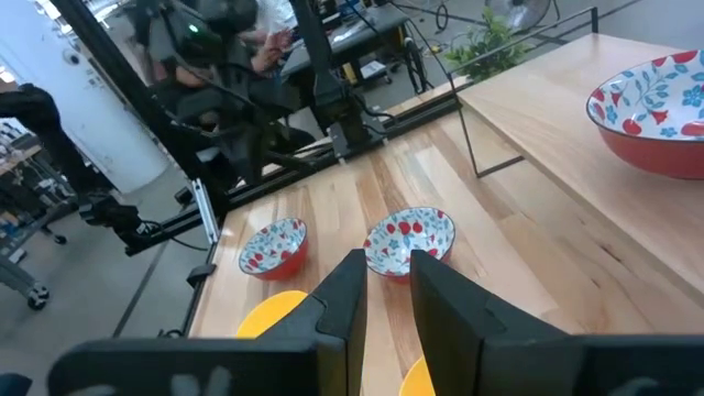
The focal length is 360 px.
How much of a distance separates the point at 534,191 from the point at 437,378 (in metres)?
0.484

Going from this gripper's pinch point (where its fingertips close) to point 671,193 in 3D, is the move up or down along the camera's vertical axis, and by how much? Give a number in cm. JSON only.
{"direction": "up", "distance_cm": 2.3}

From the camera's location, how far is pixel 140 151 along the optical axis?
3.924 m

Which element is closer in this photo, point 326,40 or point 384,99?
point 326,40

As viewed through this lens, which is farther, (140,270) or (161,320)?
(140,270)

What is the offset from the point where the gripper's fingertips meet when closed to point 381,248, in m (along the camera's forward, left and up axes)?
(0.377, -0.028, -0.047)

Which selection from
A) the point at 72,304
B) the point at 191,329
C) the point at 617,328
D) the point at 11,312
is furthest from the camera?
the point at 11,312

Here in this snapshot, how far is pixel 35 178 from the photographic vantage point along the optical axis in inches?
139.63

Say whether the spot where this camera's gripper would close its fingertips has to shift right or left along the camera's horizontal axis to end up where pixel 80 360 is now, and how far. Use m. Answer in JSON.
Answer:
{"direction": "left", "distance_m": 0.038}

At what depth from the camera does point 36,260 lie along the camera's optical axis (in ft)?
12.677

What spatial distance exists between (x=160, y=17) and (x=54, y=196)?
430.5 centimetres

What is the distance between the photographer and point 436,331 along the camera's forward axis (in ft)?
0.267

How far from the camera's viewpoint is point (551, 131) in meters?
0.344

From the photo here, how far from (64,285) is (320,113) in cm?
352.4

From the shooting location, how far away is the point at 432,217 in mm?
474

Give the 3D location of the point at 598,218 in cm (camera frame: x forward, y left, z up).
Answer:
(25.5, -17.7, -1.3)

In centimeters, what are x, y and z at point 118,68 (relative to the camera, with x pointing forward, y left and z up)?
(66.0, 43.9, 24.6)

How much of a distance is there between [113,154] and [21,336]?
1.888 metres

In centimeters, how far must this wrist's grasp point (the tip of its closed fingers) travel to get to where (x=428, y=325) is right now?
2.7

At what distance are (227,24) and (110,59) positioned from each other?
13.21 inches

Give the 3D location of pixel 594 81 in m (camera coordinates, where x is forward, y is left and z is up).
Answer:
(0.381, -0.261, 0.128)

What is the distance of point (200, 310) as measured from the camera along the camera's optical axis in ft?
1.964

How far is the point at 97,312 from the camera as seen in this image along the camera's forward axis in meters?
2.510

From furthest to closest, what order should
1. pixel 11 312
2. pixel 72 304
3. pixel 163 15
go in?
pixel 11 312 → pixel 72 304 → pixel 163 15

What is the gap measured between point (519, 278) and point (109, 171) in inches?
176.12

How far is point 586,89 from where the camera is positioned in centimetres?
37.7

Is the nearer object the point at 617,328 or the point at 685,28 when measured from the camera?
the point at 617,328
